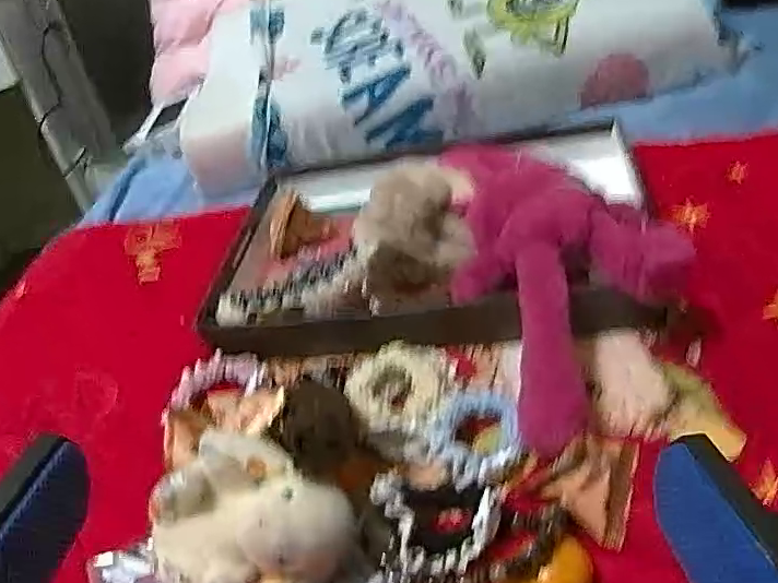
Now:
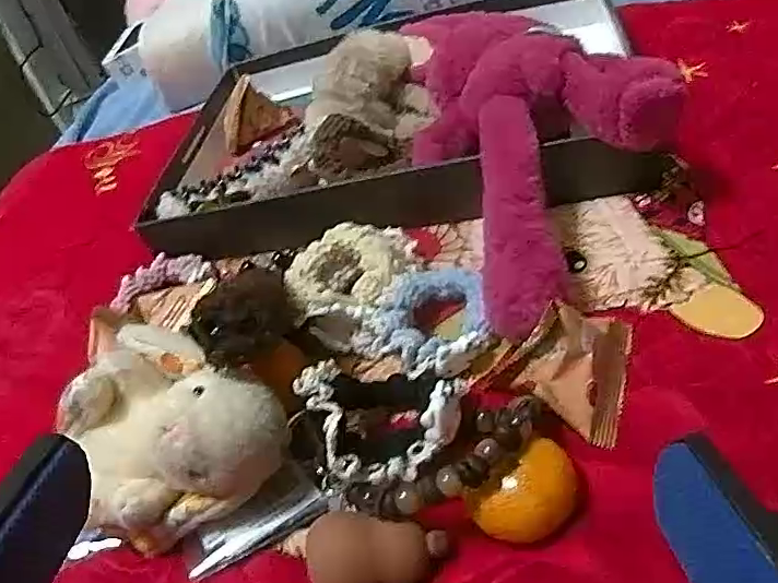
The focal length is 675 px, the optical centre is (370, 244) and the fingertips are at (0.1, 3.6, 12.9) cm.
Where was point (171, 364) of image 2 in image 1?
[256, 467]
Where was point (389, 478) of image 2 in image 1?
[447, 568]
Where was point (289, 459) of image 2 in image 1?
[356, 549]
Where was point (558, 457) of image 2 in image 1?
[579, 555]
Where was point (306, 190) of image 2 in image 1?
[361, 315]
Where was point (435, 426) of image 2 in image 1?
[482, 528]
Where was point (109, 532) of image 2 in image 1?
out of view
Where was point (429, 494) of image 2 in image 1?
[482, 582]
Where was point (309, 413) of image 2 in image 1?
[383, 517]
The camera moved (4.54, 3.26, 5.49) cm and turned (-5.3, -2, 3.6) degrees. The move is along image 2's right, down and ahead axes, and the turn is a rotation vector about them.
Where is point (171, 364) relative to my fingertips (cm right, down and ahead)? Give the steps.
Match in image 1: (256, 467)
Lens distortion: small
Without the rotation = (256, 467) rotated by (5.3, 2, -3.6) degrees = (295, 404)
Parallax in x = 295 - 171 = 124 px
Pixels from centre = 295 - 370 = -75 px
Depth = (focal length * move right - pixels from centre * move ahead) / parallax = (675 * 4.54 - (-75) * 5.49) / 124 = (3064.5 - (-411.75)) / 124 = 3476.25 / 124 = 28.0 cm
Right of the camera ≈ -8.7 cm
Down from the camera ≈ 5.2 cm
From the fingertips = (right, down, depth) - fingertips = (-8.7, 5.2, 28.0) - (0.1, 3.6, 12.9) = (-8.8, 1.6, 15.1) cm
Is that point where the fingertips would close? no
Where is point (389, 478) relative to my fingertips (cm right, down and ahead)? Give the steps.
Match in image 1: (447, 568)
Lens distortion: too large to triangulate
Depth ≈ 23.0 cm
Right of the camera ≈ 0.7 cm
Down from the camera ≈ 8.3 cm
From the fingertips = (right, down, depth) - fingertips = (0.7, 8.3, 23.0) - (0.1, 3.6, 12.9) = (0.6, 4.7, 10.1) cm
Is that point where the fingertips would close? no
